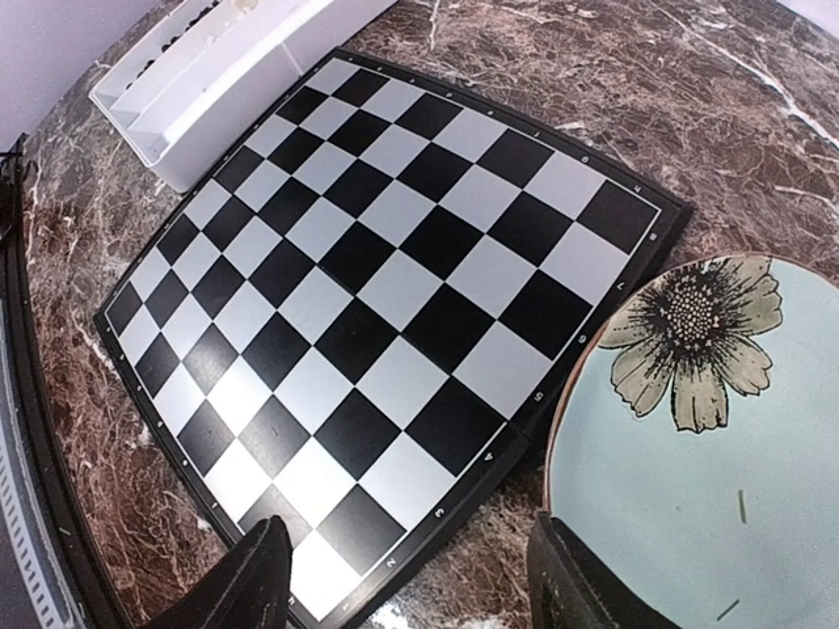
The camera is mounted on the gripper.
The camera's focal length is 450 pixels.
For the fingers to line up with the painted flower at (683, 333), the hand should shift 4.9 inches to the right.
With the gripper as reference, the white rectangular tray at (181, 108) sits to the left.
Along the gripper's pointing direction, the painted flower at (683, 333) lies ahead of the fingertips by 3.7 inches.
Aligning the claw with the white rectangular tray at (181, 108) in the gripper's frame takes 8.3 inches to the left and 4.3 inches up.
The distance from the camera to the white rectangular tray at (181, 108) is 13.8 inches.
